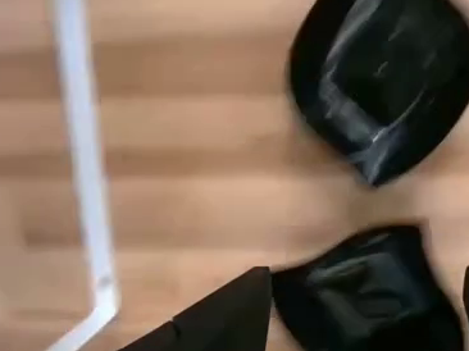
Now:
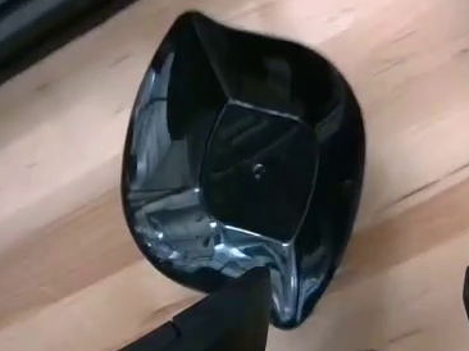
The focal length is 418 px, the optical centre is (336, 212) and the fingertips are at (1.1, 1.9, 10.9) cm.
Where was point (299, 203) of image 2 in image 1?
[402, 105]
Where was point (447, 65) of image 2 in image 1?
out of view
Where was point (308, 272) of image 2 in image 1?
[388, 159]
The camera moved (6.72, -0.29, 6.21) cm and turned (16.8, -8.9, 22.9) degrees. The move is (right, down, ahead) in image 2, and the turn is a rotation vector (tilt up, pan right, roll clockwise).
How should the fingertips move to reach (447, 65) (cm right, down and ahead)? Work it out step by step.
Same point in image 1: out of view, so can't triangulate
Depth by eye ≈ 14.8 cm
Right of the camera = (x - centre x) · depth / focal length = (447 - 336) · 14.8 / 418 = 3.9 cm
Down from the camera = (y - centre y) · depth / focal length = (65 - 212) · 14.8 / 418 = -5.2 cm
From the fingertips = (right, down, depth) - fingertips = (3.9, -5.2, 14.8) - (1.1, 1.9, 10.9) = (2.8, -7.1, 3.9) cm
Between the fingers? no
